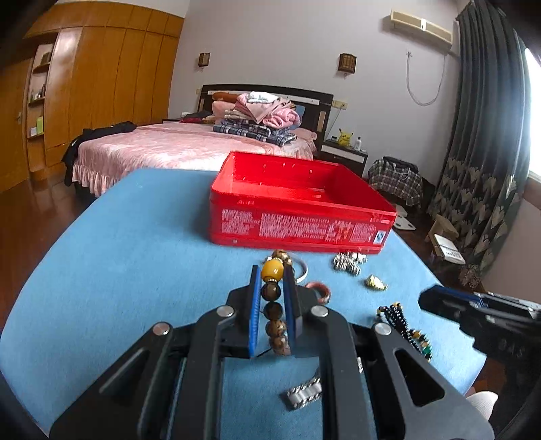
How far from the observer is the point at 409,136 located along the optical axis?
1856mm

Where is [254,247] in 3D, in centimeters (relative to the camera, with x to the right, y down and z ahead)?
(-2.1, 3.0, 24.7)

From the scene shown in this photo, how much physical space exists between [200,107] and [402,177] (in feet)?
9.591

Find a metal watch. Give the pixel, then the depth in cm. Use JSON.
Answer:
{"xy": [304, 394], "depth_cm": 10.2}

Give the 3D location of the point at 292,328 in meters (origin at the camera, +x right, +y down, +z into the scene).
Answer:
(0.008, 0.040, 0.072)

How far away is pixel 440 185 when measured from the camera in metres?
1.648

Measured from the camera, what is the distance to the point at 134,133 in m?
1.243

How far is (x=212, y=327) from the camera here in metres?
0.068

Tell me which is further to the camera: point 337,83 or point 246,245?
point 337,83

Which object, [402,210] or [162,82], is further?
[162,82]

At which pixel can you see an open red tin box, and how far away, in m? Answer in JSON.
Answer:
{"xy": [298, 210], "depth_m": 0.226}

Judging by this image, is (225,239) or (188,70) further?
(188,70)

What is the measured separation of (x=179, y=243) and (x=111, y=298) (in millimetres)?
108

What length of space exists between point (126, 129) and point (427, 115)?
3089mm

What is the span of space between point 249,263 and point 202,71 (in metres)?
3.469

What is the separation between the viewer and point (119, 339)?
0.111m

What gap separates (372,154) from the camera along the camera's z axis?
213.7 cm

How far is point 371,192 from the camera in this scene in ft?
1.038

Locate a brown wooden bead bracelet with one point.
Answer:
(272,308)

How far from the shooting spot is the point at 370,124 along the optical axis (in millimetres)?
2008
